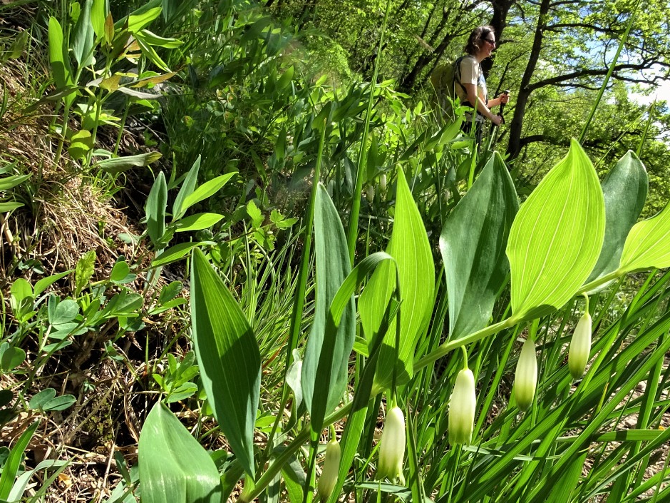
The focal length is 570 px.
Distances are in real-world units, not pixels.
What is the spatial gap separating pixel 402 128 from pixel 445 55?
18.5 meters

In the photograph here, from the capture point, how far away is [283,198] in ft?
5.92

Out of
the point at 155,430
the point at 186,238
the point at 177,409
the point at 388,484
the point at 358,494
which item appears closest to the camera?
the point at 155,430

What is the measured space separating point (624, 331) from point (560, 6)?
17.9 meters

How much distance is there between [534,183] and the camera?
411 centimetres

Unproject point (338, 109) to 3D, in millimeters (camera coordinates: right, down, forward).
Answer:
(16, -406, 1677)

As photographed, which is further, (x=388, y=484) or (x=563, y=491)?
(x=388, y=484)

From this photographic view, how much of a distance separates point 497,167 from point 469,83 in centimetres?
373

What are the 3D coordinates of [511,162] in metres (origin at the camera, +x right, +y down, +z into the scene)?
(0.84, -0.42, 2.66)

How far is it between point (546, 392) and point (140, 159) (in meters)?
0.91

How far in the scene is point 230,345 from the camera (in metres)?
0.50

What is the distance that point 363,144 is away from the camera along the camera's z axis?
558 millimetres

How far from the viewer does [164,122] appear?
1799 mm

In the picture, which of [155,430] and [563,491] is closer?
[155,430]

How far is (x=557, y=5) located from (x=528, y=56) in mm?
4327

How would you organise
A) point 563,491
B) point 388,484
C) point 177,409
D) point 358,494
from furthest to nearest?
point 177,409 → point 358,494 → point 388,484 → point 563,491

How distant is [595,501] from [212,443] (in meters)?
0.94

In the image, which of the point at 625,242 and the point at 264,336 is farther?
the point at 264,336

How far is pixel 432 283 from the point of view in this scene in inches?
20.5

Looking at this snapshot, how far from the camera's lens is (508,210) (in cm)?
55

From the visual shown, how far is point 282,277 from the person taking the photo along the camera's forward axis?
160 centimetres

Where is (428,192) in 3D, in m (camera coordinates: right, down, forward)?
(0.41, -0.26, 2.49)

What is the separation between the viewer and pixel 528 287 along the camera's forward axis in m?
0.51
